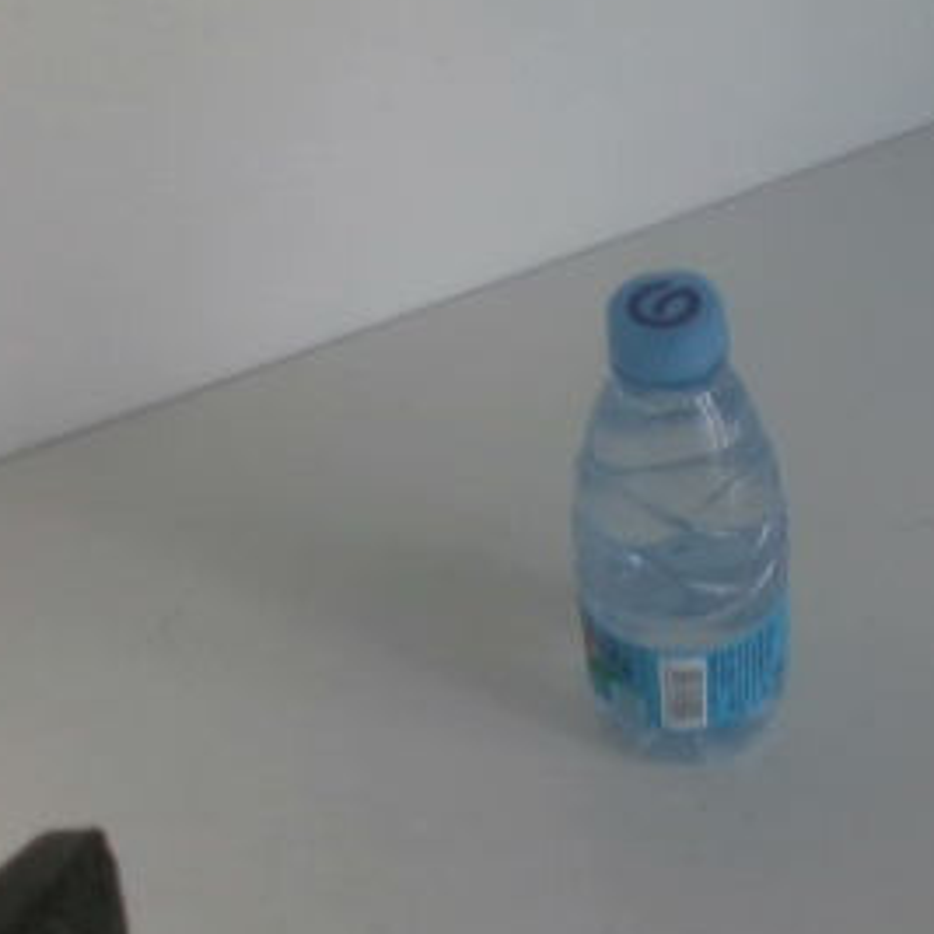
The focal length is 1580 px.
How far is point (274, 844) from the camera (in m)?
0.512
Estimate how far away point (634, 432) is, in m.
0.433
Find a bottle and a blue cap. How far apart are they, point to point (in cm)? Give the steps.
Bottle: at (683, 501), depth ≈ 44.0 cm
Blue cap: at (666, 306), depth ≈ 42.1 cm
Difference across the image ≈ 5.2 cm
Depth difference = 44.0 − 42.1 = 1.9 cm
Total distance = √(difference across the image² + depth difference²) = √(5.2² + 1.9²) = 5.5 cm
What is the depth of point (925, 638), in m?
0.543
